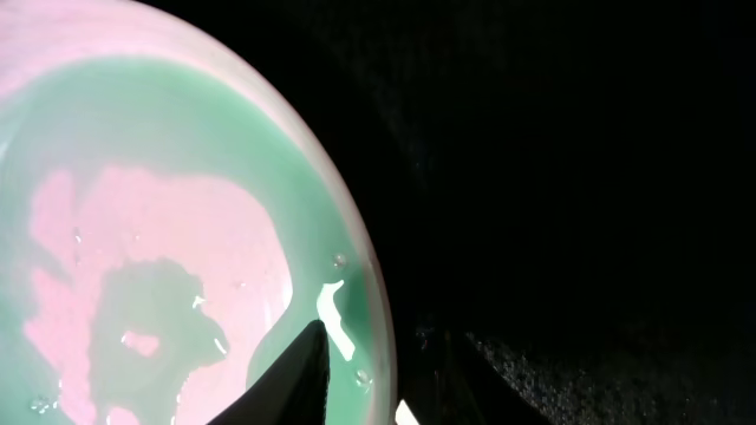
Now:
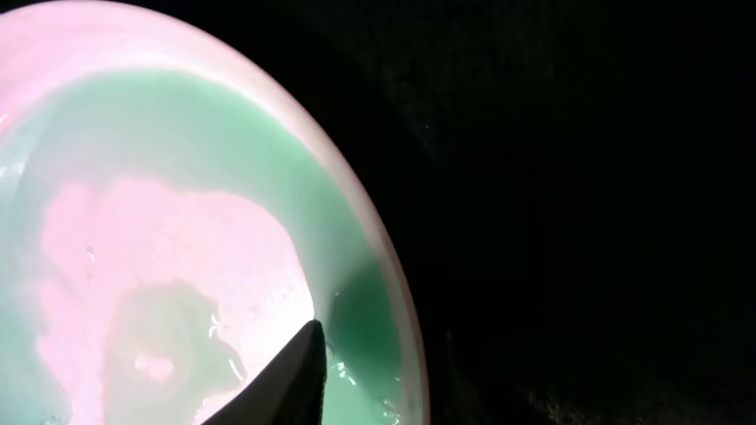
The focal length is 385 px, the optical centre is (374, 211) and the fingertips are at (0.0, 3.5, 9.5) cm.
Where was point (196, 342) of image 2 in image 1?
[181, 318]
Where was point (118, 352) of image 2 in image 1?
[105, 329]
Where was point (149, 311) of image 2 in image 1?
[135, 288]
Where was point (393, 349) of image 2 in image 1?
[364, 320]
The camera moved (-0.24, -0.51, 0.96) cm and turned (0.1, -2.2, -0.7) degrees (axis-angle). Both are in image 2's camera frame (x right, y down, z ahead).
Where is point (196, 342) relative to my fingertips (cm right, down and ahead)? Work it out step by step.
Match in image 1: (181, 318)
Lens distortion: small
Without the rotation = (181, 318) rotated by (-0.1, 2.2, 0.7) degrees = (198, 315)
Parallax in y = 315 - 342 = -27 px
Pixels from centre = 315 - 211 = 104 px
Depth = (focal length * move down - pixels from centre * move ahead) / parallax = (385 * (-0.51) - 104 * 0.96) / (-27) = (-196.35 - 99.84) / (-27) = -296.19 / (-27) = 11.0 cm
Right of the camera = (x - centre x) * depth / focal length = (196 - 374) * 11.0 / 385 = -5.1 cm
Down from the camera = (y - centre y) * depth / focal length = (342 - 211) * 11.0 / 385 = 3.7 cm
From the fingertips = (right, down, depth) - fingertips = (-5.1, 3.7, 11.0) - (0.0, 3.5, 9.5) = (-5.1, 0.2, 1.5) cm
Between the fingers? no
